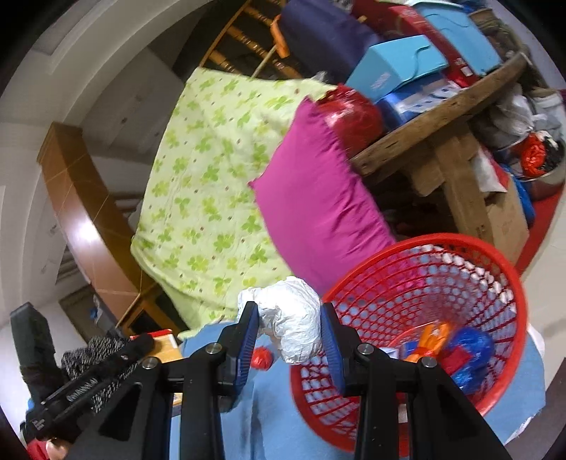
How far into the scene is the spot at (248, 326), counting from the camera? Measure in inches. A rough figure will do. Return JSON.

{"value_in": 4}

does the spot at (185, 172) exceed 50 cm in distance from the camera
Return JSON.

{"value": true}

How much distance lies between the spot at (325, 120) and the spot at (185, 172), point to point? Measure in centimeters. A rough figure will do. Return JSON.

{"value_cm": 110}

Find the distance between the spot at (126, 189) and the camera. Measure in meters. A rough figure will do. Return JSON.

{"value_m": 2.96}

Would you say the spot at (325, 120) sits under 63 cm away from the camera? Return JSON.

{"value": true}

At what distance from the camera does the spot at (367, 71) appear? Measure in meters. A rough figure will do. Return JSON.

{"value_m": 0.36}

